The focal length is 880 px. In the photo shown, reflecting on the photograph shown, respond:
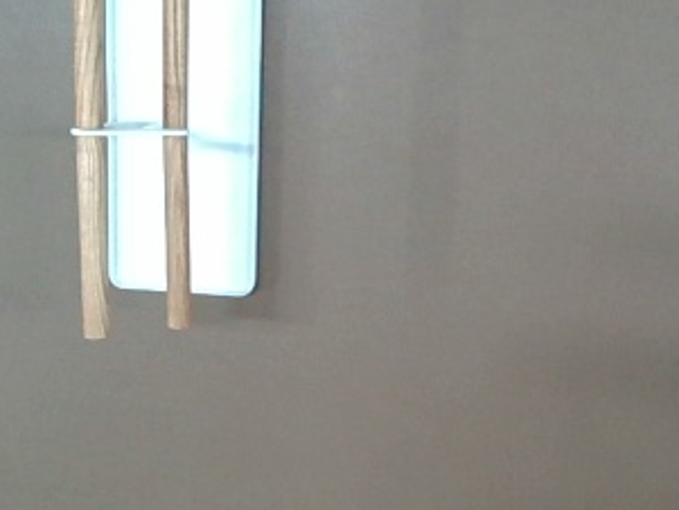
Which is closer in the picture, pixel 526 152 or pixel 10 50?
pixel 526 152

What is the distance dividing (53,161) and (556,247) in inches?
14.19

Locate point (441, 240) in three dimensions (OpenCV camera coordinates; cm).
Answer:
(7.3, -1.0, 61.5)

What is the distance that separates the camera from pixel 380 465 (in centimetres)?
65.0

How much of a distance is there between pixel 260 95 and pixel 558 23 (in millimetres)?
209

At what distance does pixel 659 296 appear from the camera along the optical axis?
1.960 ft

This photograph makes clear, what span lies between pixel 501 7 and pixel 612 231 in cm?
17.1

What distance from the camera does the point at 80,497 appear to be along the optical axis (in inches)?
27.12

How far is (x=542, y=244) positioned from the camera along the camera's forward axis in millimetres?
604

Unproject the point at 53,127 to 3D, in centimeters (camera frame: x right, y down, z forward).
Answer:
(-19.8, -8.9, 64.2)

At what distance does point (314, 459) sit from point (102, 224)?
0.800 feet

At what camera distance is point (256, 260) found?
634 mm

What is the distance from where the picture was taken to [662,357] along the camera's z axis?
605mm

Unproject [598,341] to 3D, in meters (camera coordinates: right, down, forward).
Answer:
(0.187, 0.062, 0.610)

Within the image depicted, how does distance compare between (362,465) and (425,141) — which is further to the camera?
(362,465)

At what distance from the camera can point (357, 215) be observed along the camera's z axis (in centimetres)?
62.0

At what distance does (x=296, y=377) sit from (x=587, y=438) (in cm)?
21.8

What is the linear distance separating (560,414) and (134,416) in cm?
31.5

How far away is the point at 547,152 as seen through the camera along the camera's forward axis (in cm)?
59.3

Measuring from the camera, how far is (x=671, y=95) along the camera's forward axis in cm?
57.3
